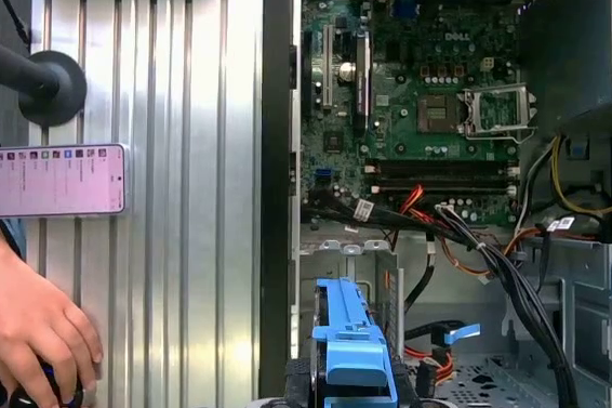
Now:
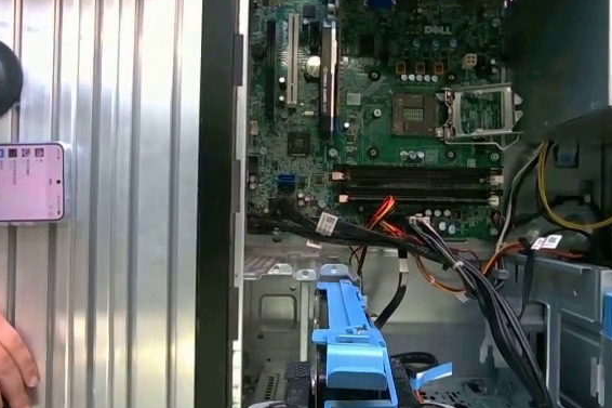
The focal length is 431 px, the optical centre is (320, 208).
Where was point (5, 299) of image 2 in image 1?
[72, 283]
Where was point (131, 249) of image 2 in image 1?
[183, 238]
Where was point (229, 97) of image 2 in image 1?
[286, 99]
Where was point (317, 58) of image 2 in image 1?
[349, 64]
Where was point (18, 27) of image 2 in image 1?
[82, 43]
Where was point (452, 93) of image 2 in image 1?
[471, 93]
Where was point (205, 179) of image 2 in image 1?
[267, 167]
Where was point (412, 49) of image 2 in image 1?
[434, 54]
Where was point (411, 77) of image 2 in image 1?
[434, 79]
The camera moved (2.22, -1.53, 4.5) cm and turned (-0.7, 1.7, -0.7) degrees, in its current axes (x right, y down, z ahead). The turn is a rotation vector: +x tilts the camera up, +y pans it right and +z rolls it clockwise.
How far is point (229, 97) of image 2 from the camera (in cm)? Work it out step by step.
In image 1: (286, 99)
Lens distortion: small
With the camera's turn undone = (286, 99) rotated by (0.7, -1.7, 0.7) degrees = (274, 93)
Shift in x = 274 - 229 = 45 px
Pixels from centre = 274 - 320 = -46 px
Depth = (focal length * move right - pixels from centre * move ahead) / shift = (431 * 2.22 - (-46) * 4.5) / 45 = (956.82 - (-207)) / 45 = 1163.82 / 45 = 25.9 cm
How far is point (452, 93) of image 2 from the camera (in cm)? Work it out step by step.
In image 1: (471, 93)
Lens distortion: small
With the camera's turn undone = (471, 93) rotated by (0.7, -1.7, 0.7) degrees = (459, 90)
Shift in x = 459 - 452 = 7 px, too small to triangulate
Estimated depth ≈ 41.0 cm
